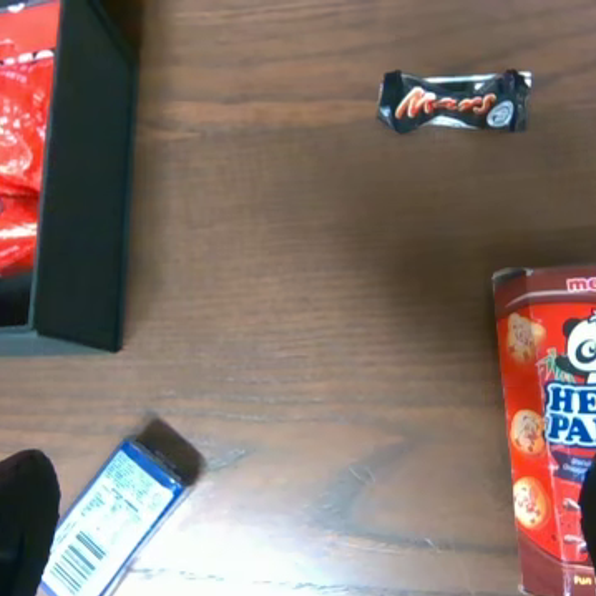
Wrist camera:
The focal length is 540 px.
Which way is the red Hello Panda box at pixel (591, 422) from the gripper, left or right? right
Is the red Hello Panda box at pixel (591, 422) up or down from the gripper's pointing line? down
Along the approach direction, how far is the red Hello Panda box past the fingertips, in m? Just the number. 0.114
